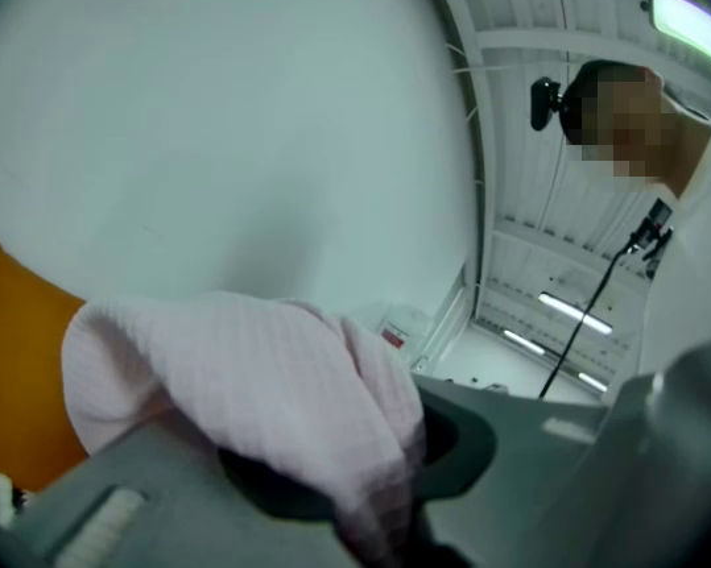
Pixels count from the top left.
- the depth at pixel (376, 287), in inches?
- From the viewpoint of this photo, pixel (376, 287) is 44.9 in away.
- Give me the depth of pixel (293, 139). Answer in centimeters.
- The camera is separated from pixel (293, 139) by 49.6 cm.
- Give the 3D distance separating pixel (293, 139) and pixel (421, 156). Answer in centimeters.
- distance from pixel (293, 139) to pixel (421, 156) is roughly 74.3 cm
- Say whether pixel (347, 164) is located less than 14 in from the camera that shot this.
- no
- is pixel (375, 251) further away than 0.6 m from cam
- yes
